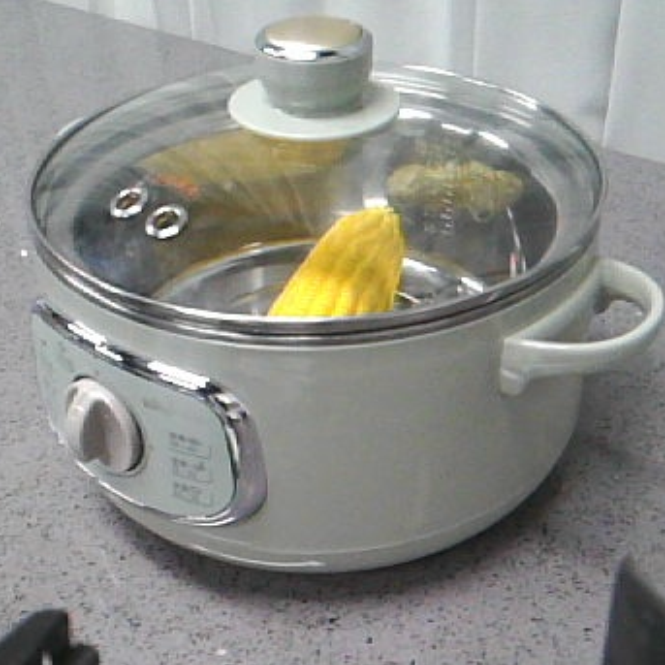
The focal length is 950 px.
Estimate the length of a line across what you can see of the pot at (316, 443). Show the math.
Physical size ≈ 24.3 cm
Opposite edges: (58, 436), (599, 165)
Size in the image = √((599 - 58)² + (436 - 165)²) = 605 px
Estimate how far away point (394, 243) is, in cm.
45.0
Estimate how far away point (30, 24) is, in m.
1.00
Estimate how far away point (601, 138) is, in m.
0.74
